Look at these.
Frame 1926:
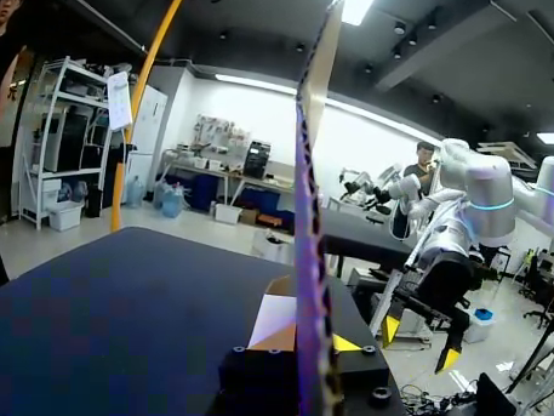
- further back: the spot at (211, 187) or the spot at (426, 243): the spot at (211, 187)
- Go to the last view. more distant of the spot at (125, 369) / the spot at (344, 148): the spot at (344, 148)
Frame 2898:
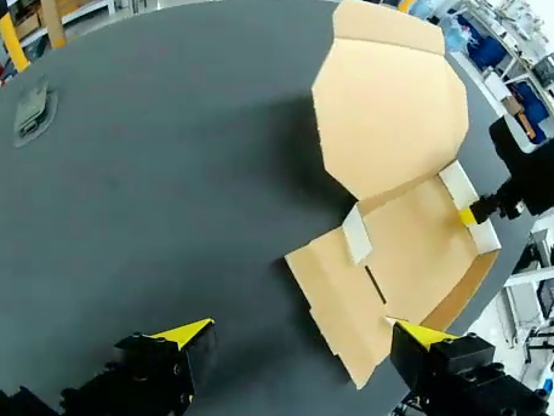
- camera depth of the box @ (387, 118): 0.20m
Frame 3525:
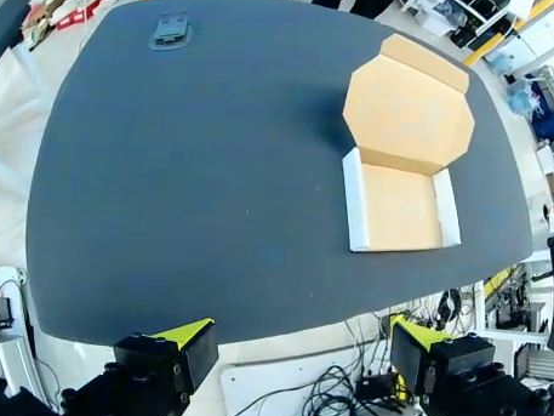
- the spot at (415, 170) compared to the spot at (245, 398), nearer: the spot at (415, 170)
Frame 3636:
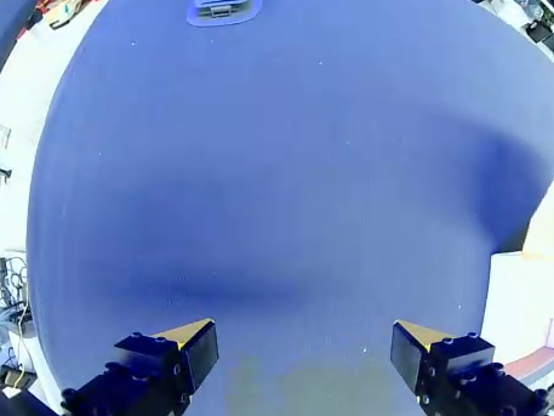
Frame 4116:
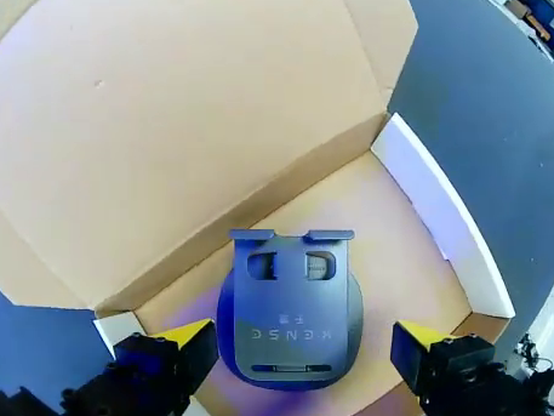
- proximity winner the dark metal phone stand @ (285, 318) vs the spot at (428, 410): the spot at (428, 410)
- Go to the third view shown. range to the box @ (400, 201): 0.38m
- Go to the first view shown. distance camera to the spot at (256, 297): 0.49m
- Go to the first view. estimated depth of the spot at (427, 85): 3.67m
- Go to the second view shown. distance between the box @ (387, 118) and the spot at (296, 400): 0.26m
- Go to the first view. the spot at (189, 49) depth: 4.08m
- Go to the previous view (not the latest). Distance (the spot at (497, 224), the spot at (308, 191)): 0.21m
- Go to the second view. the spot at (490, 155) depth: 0.38m
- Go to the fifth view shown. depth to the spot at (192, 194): 0.10m
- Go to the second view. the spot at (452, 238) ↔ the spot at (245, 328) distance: 0.27m
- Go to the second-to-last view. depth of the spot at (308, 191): 0.19m
